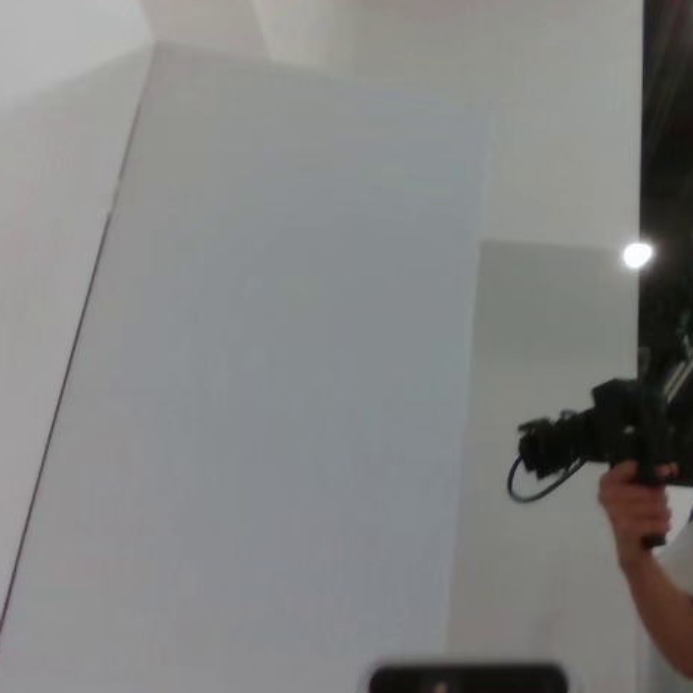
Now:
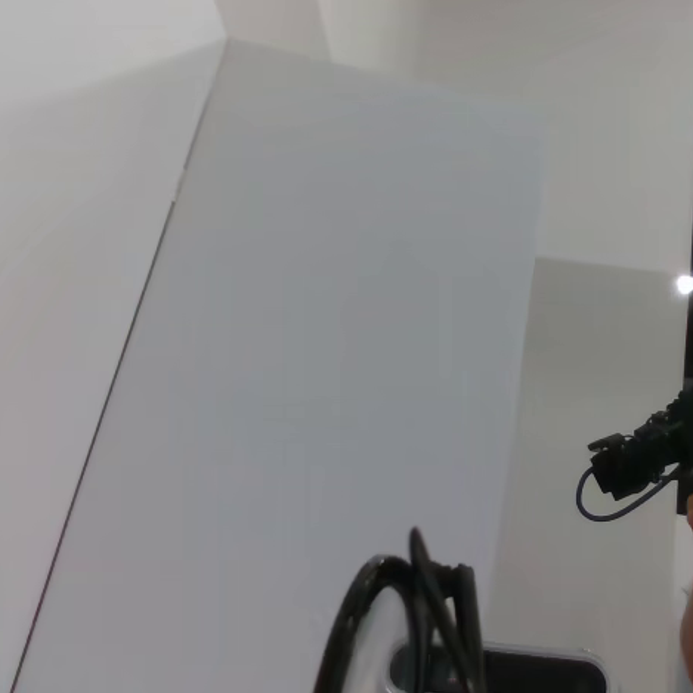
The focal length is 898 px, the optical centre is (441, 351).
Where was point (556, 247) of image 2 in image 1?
[506, 227]
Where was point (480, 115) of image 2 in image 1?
[419, 108]
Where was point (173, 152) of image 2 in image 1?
[107, 162]
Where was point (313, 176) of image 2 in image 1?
[253, 178]
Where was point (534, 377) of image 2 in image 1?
[491, 359]
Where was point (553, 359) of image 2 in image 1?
[509, 340]
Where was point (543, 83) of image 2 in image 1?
[485, 62]
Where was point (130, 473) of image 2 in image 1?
[83, 492]
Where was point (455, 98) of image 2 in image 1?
[393, 91]
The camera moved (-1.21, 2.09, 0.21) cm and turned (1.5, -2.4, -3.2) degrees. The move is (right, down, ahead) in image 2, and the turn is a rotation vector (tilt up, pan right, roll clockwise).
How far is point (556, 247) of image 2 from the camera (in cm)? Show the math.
Match in image 1: (506, 227)
Lens distortion: small
With the camera's turn undone = (506, 227) rotated by (-1.5, 2.4, 3.2) degrees = (550, 255)
Disparity in y = 255 - 247 = 8 px, too small to triangulate
Depth ≈ 208.6 cm
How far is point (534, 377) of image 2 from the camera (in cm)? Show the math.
Match in image 1: (491, 359)
Lens distortion: small
With the camera's turn undone = (491, 359) rotated by (-1.5, 2.4, 3.2) degrees = (528, 386)
Disparity in y = 386 - 377 = 9 px, too small to triangulate
Depth ≈ 193.7 cm
